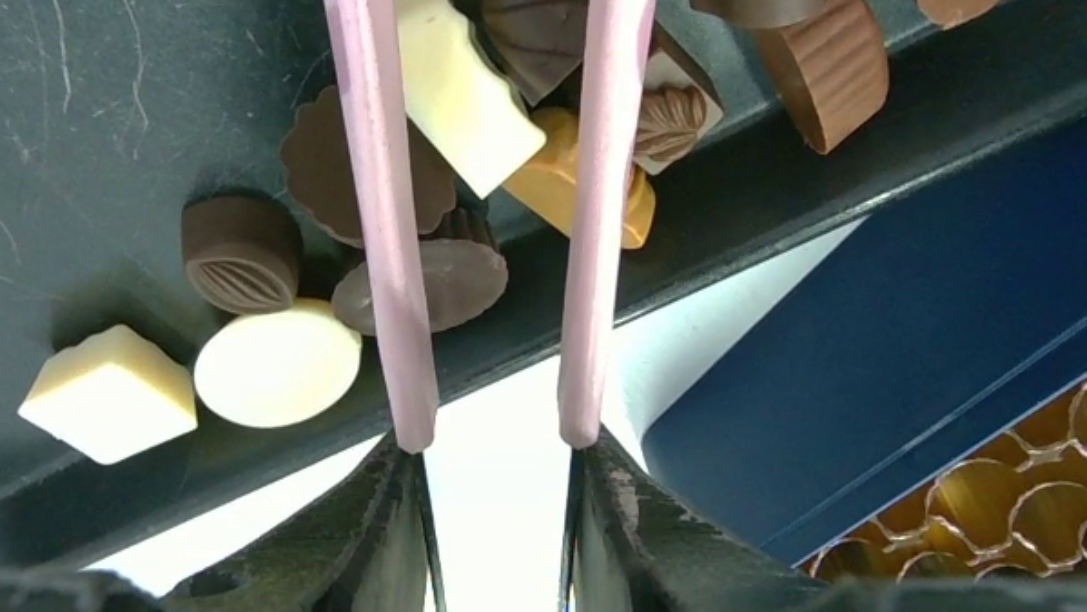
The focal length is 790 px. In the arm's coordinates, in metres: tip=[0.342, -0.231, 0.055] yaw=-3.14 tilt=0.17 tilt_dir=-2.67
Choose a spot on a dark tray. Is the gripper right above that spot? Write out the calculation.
Dark tray: pixel (29, 59)
Where the gripper would land: (481, 321)
Error right in the picture ≈ -0.072 m
Error up in the picture ≈ 0.058 m
Picture right, in the arm's axes = (cos(yaw), sin(yaw)) = (cos(-3.14), sin(-3.14)) = (-1.000, -0.002)
Picture up, in the arm's axes = (-sin(yaw), cos(yaw)) = (0.002, -1.000)
Move = error right × picture right + error up × picture up = -0.072 × (-1.000, -0.002) + 0.058 × (0.002, -1.000) = (0.072, -0.058) m
Goal = tip + move = (0.342, -0.231) + (0.072, -0.058) = (0.414, -0.289) m
Length of the move = √(0.072² + (-0.058)²) = 0.092 m
Lined up (within 0.02 m)? 0.092 ≥ 0.02, so no
